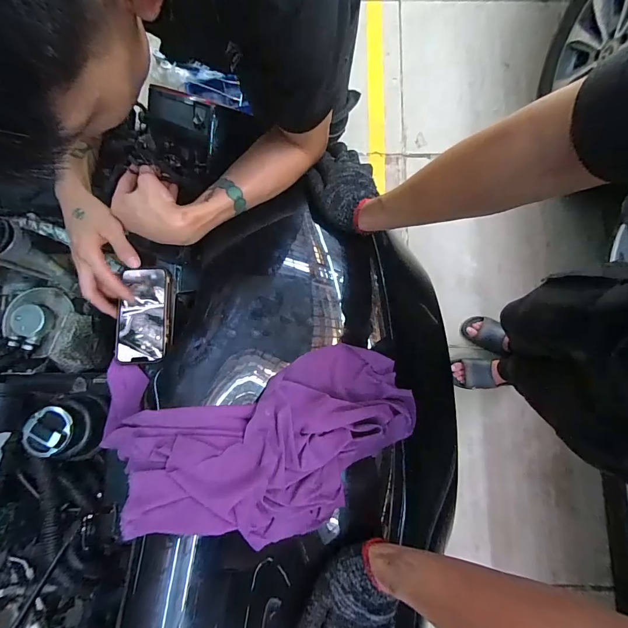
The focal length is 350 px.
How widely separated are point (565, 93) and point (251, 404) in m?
0.436

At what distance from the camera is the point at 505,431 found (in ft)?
4.283

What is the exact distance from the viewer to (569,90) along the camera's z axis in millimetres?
273

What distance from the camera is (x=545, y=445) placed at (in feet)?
4.126

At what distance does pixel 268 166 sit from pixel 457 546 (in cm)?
134.4

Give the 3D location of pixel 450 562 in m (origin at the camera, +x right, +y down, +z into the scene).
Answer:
(0.142, 0.259, 0.362)

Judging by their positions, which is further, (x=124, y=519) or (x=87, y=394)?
(x=87, y=394)

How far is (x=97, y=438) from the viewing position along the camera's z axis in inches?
21.72

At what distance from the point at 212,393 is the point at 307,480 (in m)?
0.162

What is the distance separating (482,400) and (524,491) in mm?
327

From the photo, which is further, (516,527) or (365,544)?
(516,527)

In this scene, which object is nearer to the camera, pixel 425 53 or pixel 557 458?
pixel 557 458

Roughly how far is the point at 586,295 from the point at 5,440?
3.191 ft

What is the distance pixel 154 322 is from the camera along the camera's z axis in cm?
52.4

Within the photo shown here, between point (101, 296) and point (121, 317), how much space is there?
42 millimetres

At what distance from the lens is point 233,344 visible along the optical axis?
468 mm

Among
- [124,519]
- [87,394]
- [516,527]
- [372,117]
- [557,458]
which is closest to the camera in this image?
[124,519]

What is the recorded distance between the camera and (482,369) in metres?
1.266

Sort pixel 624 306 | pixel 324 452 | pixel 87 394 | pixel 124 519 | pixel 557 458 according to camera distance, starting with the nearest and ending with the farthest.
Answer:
pixel 124 519 → pixel 324 452 → pixel 624 306 → pixel 87 394 → pixel 557 458

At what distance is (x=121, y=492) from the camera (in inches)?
20.18

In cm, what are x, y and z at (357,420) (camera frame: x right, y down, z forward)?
(5.6, 13.8, 45.2)

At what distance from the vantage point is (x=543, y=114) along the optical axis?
28.7 cm

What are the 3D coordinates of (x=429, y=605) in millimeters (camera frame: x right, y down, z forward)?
(111, 280, 334)
